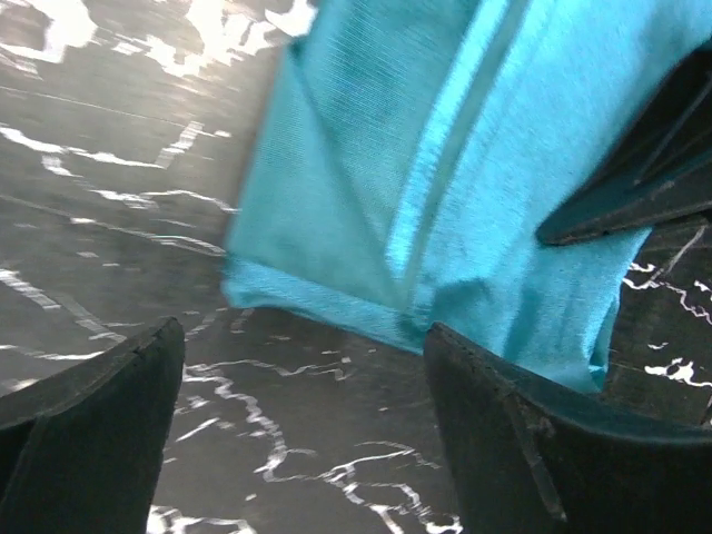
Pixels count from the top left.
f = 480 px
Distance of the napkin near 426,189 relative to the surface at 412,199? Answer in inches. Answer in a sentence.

The estimated distance from the napkin near 426,189 to the surface at 412,199 is 0.3 in.

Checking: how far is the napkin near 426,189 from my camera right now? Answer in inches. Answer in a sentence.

Looking through the camera, the napkin near 426,189 is about 7.2 in away.

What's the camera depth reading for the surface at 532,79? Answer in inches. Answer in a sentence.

The surface at 532,79 sits 7.4 in from the camera.

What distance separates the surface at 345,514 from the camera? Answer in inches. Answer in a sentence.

The z-distance from the camera to the surface at 345,514 is 8.7 in.

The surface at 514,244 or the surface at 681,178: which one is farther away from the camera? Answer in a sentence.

Checking the surface at 514,244 against the surface at 681,178, the farther from the camera turns out to be the surface at 514,244.

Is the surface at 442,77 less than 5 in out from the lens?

No

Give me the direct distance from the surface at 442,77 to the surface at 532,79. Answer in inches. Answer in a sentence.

In the real scene, the surface at 442,77 and the surface at 532,79 are separated by 1.5 in, point to point.

